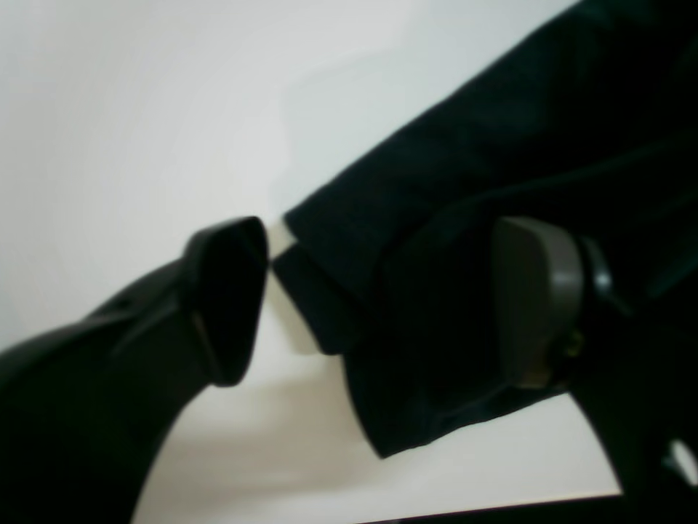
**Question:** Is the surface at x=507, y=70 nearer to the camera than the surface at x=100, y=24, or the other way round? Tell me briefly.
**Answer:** The surface at x=507, y=70 is closer.

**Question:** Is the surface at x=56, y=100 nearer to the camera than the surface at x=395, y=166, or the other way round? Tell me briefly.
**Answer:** The surface at x=395, y=166 is closer.

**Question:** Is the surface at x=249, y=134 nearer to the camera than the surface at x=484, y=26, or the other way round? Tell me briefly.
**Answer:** The surface at x=484, y=26 is closer.

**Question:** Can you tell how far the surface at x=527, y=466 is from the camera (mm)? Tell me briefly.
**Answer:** The surface at x=527, y=466 sits about 158mm away.

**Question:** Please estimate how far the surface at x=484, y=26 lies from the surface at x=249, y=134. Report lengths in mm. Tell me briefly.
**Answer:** Just about 103mm.

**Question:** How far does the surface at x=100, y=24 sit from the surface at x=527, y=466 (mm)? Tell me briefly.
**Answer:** The distance is about 275mm.

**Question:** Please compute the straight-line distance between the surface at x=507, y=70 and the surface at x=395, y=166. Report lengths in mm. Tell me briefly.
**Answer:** Somewhere around 48mm.

